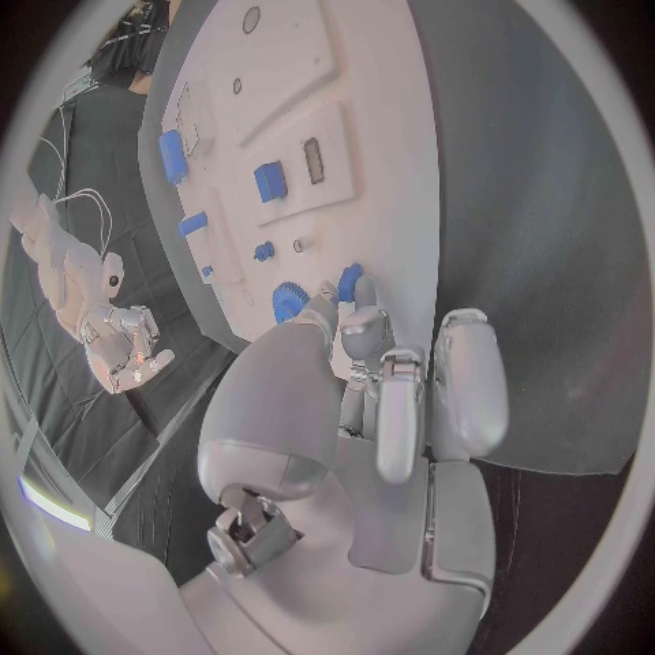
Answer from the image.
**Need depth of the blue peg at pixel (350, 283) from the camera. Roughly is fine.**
The blue peg at pixel (350, 283) lies at roughly 5 inches from the camera.

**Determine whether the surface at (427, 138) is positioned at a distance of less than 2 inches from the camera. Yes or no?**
No

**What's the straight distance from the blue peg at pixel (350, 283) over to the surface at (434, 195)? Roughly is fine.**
Going straight from the blue peg at pixel (350, 283) to the surface at (434, 195) covers 3 inches.

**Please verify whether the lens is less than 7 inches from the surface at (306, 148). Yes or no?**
Yes

